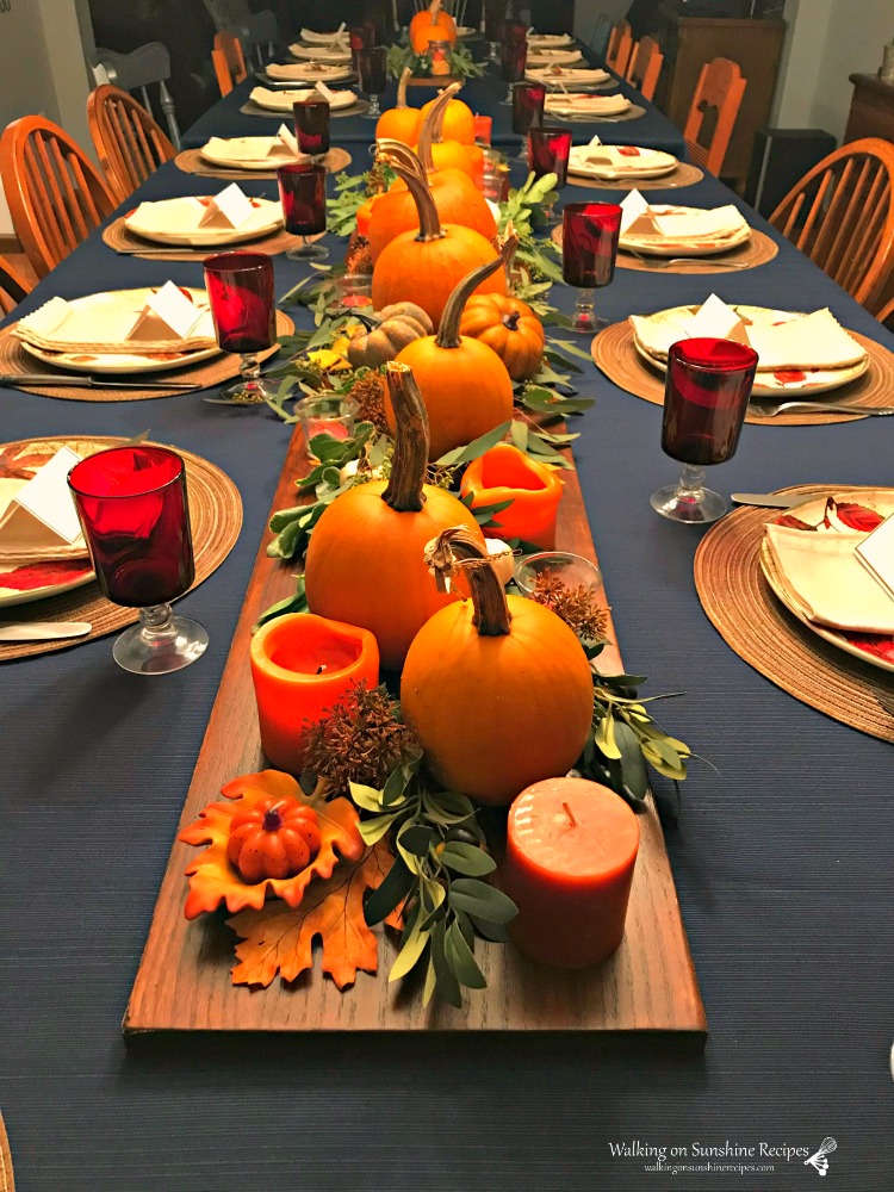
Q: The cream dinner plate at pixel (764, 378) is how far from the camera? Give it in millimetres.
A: The depth is 1508 millimetres.
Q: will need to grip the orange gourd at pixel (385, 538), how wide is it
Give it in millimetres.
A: Around 111 millimetres, I'd say.
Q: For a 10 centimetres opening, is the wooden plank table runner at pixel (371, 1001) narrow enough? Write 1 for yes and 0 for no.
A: 0
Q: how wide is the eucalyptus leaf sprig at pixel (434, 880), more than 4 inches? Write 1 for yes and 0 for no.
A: 0
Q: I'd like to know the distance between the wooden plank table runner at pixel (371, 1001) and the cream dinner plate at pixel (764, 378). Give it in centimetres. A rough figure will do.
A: About 90 centimetres.
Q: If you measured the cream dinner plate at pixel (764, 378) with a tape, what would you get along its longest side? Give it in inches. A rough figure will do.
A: It's 9 inches long.
